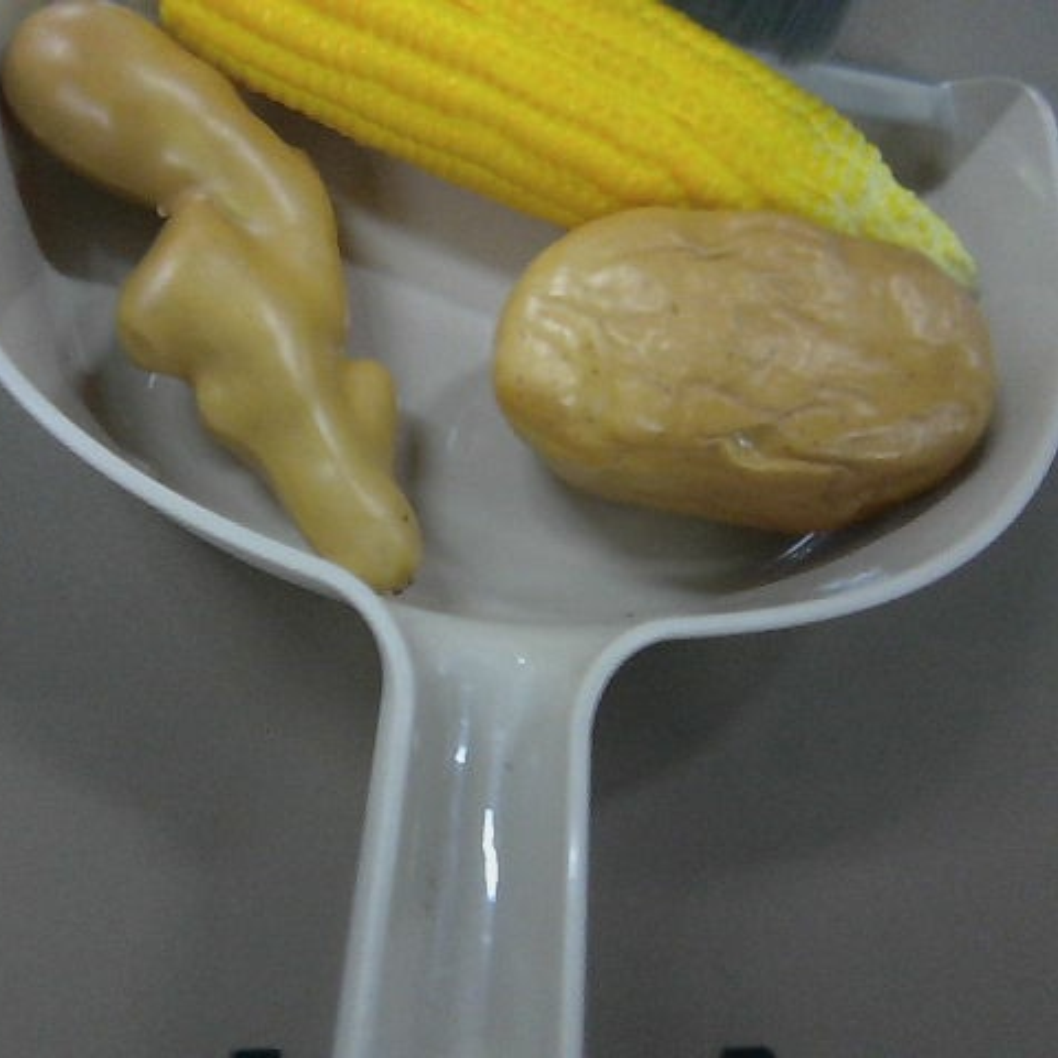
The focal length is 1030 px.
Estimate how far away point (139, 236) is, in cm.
22.2
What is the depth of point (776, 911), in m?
0.215
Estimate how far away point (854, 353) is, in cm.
18.8
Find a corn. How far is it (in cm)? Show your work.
Location: (574, 111)
Opposite edges: (201, 55), (875, 151)
Size in pixels = √((875 - 201)² + (151 - 55)²) = 681 px
Actual size ≈ 13.9 cm
Distance from the camera = focal length · actual size / size in pixels = 1030 · 13.9 / 681 = 21.0 cm
